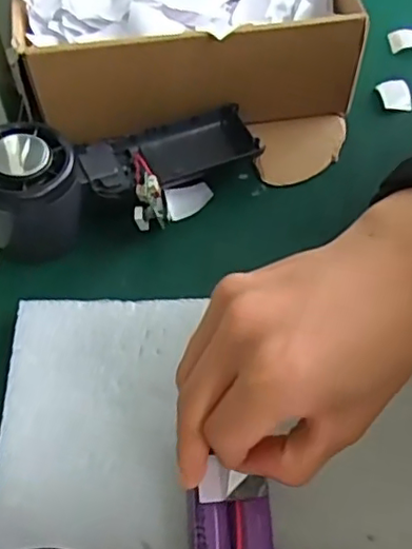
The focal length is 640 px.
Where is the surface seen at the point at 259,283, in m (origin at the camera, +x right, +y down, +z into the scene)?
(0.020, 0.004, 0.234)

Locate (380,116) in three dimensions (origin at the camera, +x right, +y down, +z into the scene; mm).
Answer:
(118, -106, 437)

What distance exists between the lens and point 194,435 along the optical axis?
0.808 ft

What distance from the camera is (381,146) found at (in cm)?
42.3

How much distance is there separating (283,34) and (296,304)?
0.204 meters

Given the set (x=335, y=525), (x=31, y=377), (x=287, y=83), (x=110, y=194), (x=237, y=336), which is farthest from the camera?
(x=287, y=83)

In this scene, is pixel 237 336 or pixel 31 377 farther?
pixel 31 377

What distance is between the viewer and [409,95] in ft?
1.440

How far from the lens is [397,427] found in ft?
0.999

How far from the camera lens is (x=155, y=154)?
395 mm

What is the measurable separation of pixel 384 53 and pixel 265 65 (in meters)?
0.130

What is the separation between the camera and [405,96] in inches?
17.24

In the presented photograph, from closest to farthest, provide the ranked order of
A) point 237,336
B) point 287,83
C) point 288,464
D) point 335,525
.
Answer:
point 237,336
point 288,464
point 335,525
point 287,83

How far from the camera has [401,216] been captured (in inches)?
10.32

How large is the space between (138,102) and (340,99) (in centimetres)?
12.9

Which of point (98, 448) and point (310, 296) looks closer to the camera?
point (310, 296)

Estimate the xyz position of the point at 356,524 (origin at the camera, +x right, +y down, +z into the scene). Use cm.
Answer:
(6.8, 11.3, 28.0)

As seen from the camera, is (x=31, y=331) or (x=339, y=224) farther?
(x=339, y=224)

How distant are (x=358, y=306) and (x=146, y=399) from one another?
0.421 feet

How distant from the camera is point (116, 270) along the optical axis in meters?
0.365

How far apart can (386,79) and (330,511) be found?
0.308 m

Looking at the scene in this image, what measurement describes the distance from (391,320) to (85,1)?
0.892 feet

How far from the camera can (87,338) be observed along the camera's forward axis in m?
0.330
